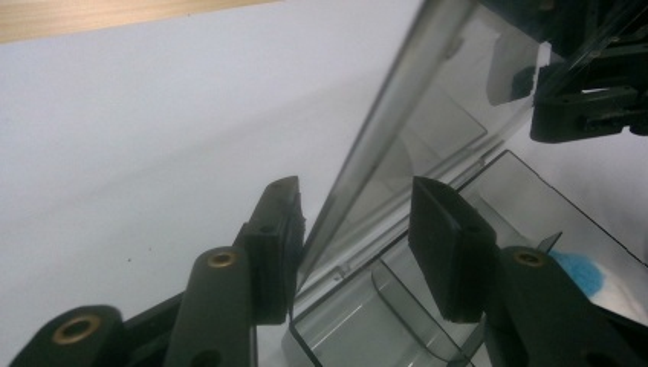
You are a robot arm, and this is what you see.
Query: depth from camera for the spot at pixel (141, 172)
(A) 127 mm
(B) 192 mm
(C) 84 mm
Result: (B)
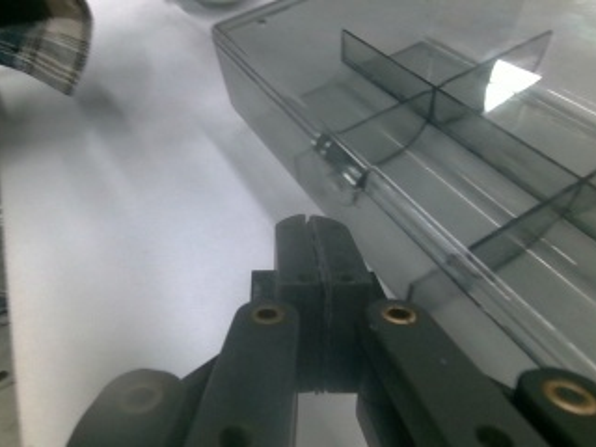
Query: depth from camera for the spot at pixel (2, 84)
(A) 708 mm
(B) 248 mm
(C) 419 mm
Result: (B)
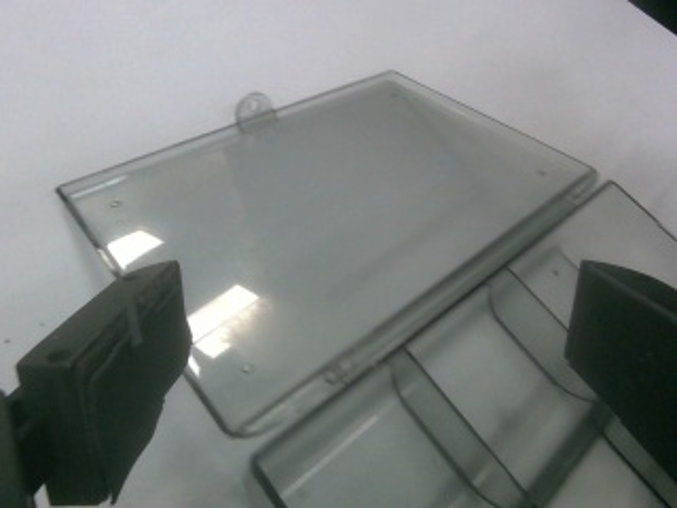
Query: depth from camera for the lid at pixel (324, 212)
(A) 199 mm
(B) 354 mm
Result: (A)
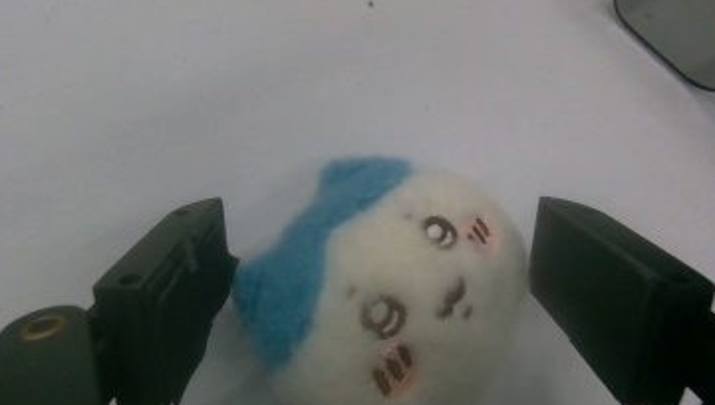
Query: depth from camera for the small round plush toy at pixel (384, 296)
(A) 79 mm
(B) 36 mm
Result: (A)
